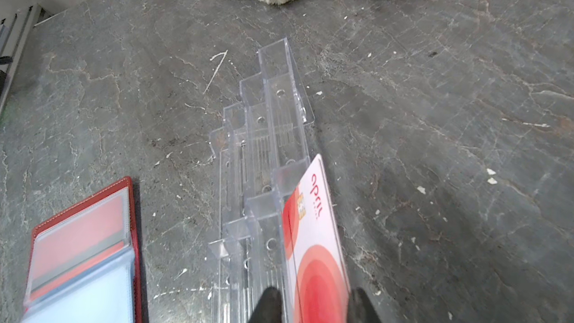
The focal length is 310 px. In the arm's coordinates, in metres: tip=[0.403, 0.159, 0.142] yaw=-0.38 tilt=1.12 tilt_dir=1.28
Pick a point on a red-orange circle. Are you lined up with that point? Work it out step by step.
Red-orange circle: at (322, 296)
Where the gripper would land, going straight down: (328, 317)
Offset right in the image: about -0.002 m
Offset up in the image: about 0.008 m
Image right, in the arm's axes = (cos(yaw), sin(yaw)) = (cos(-0.38), sin(-0.38)) = (0.929, -0.371)
Image up, in the arm's axes = (-sin(yaw), cos(yaw)) = (0.371, 0.929)
Move = offset right * image right + offset up * image up = -0.002 * (0.929, -0.371) + 0.008 * (0.371, 0.929) = (0.001, 0.008) m
Target = tip + move = (0.403, 0.159) + (0.001, 0.008) = (0.404, 0.167) m
Distance to move = sqrt(0.001^2 + 0.008^2) = 0.008 m
Lined up (within 0.02 m)? 0.008 < 0.02, so yes
